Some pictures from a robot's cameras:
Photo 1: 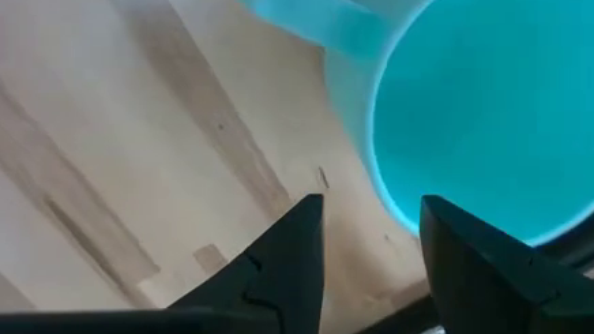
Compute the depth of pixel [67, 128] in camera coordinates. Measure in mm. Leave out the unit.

192

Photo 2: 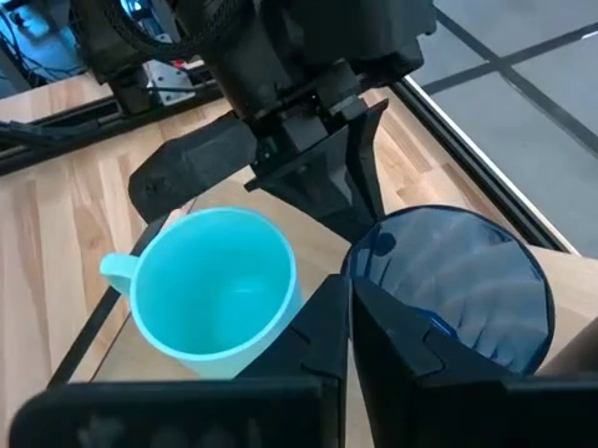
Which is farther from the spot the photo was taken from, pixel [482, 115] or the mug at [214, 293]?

pixel [482, 115]

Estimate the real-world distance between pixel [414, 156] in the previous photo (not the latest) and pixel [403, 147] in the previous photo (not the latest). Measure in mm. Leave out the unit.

6

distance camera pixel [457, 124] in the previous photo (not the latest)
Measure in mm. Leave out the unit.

193

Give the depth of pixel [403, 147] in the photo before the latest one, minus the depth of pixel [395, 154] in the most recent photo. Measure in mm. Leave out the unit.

-358

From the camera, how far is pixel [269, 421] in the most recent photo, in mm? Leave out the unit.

35

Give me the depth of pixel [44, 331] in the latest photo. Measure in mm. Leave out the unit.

466

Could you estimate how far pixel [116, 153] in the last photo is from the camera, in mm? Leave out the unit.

612

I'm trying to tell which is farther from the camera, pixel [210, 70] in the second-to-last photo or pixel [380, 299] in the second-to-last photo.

pixel [380, 299] in the second-to-last photo

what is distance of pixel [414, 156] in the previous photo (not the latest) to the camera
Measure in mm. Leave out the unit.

198

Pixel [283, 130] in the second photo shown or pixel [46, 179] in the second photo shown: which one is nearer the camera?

pixel [283, 130] in the second photo shown

